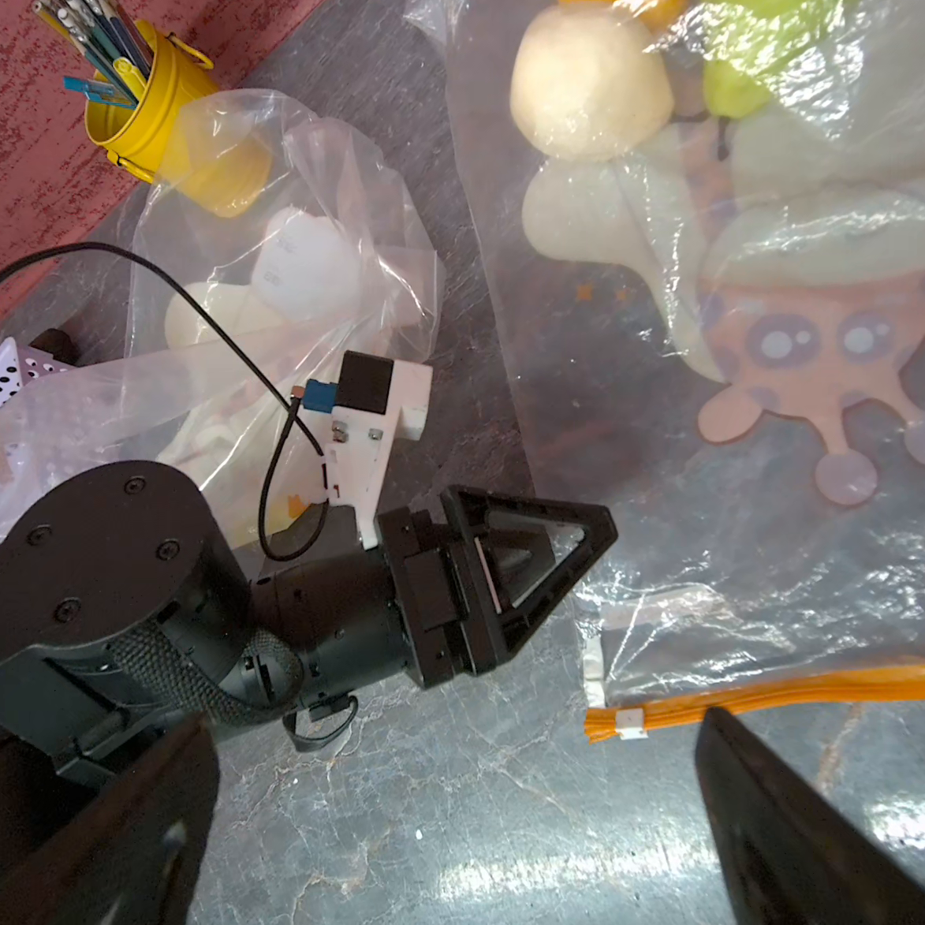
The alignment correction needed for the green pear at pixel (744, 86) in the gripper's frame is 159 millimeters right and 122 millimeters up.
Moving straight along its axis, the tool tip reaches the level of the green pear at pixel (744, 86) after 282 millimeters.
